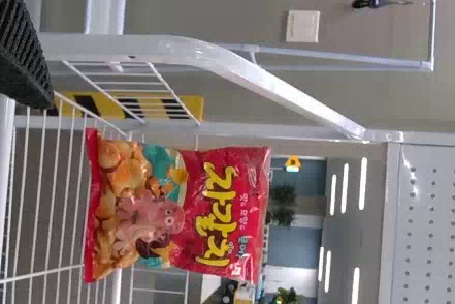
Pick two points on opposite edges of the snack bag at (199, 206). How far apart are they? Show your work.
Real size ≈ 21.3 cm
Opposite edges: (89, 205), (265, 207)
Size in the image = √((265 - 89)² + (207 - 205)²) = 176 px
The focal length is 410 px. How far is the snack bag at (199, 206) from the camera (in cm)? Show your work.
Depth = focal length · real size / size in the image = 410 · 21.3 / 176 = 49.6 cm
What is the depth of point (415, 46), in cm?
146.8
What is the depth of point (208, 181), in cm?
47.4
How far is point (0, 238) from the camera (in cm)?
30.9
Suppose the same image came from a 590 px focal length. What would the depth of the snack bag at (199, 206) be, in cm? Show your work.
Depth = focal length · real size / size in the image = 590 · 21.3 / 176 = 71.4 cm
